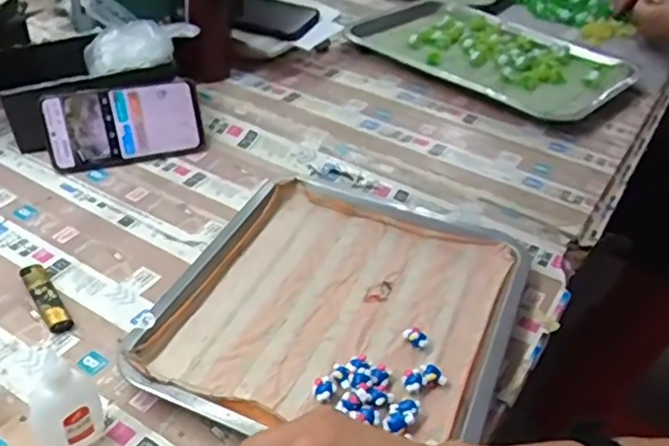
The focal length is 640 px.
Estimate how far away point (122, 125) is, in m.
0.673
